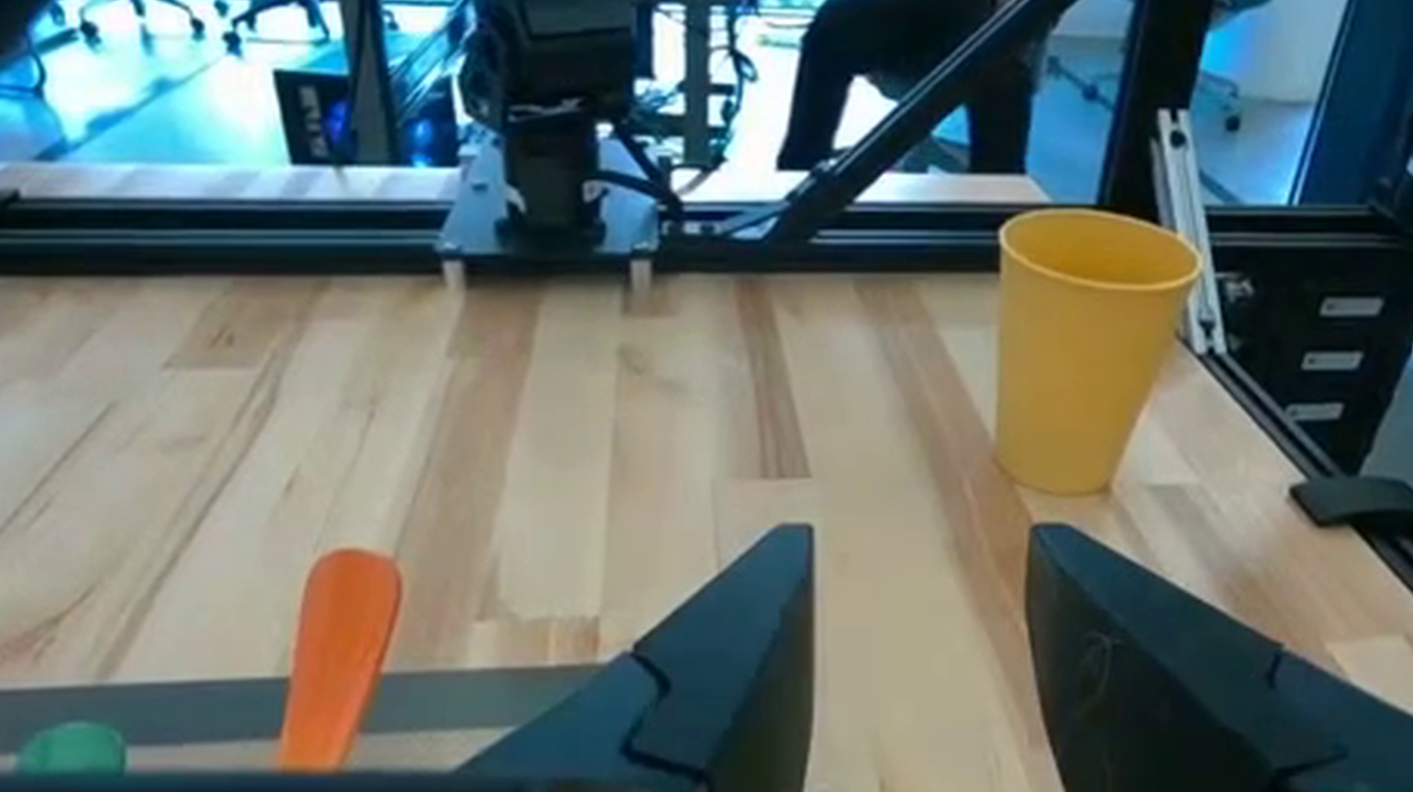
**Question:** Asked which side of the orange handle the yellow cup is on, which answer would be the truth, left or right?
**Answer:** Right.

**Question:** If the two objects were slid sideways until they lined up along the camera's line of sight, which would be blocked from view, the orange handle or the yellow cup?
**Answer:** The yellow cup.

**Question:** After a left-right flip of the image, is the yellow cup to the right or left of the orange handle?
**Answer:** Left.

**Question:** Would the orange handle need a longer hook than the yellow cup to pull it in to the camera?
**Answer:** No.

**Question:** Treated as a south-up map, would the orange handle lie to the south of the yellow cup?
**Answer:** No.

